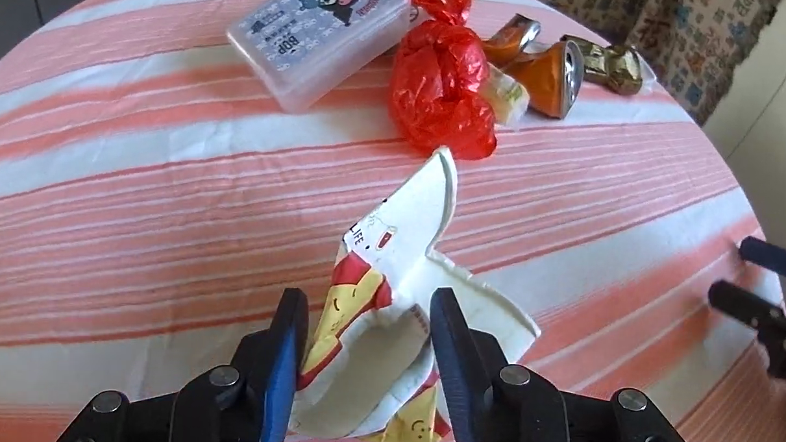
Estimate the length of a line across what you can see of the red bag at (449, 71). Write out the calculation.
Actual size ≈ 5.2 cm
Edges: (389, 80), (489, 66)
Apparent size = sqrt((489 - 389)^2 + (80 - 66)^2) = 101 px
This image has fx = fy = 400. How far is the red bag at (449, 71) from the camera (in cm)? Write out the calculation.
Distance = focal length * actual size / apparent size = 400 * 5.2 / 101 = 20.6 cm
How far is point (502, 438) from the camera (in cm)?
6.2
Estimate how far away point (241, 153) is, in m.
0.187
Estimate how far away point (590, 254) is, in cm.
17.6
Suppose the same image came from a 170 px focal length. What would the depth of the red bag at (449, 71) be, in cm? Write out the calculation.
Distance = focal length * actual size / apparent size = 170 * 5.2 / 101 = 8.8 cm
